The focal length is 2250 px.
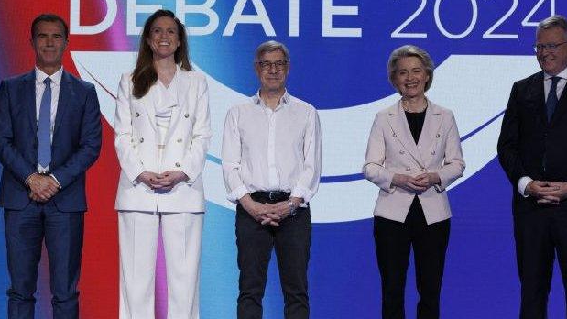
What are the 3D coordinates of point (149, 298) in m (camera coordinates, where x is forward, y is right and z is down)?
(11.69, -0.69, 0.72)

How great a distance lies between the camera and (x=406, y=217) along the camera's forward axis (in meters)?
11.6

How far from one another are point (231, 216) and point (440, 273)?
9.10ft

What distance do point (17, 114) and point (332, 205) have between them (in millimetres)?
2851

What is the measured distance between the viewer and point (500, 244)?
14.0m

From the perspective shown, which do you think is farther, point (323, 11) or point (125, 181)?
point (323, 11)

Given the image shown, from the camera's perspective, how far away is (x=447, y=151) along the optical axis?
1182cm

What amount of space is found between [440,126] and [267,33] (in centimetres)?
256

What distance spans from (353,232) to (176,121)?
2559 mm

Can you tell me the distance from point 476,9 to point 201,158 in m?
3.06

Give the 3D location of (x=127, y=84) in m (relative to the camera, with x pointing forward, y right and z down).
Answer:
(11.93, -0.83, -0.40)

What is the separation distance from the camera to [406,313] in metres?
14.0

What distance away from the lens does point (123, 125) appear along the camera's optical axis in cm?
1177

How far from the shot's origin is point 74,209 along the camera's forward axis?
462 inches

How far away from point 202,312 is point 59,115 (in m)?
2.49

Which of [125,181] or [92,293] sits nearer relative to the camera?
[125,181]

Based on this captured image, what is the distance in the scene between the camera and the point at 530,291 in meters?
11.7

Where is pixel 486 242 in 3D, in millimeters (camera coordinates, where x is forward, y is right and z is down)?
(14015, 1261, 514)

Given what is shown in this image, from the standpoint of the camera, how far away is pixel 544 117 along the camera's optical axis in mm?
11747

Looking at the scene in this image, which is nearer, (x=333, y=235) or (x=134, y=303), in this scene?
(x=134, y=303)

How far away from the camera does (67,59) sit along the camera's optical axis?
1412 centimetres
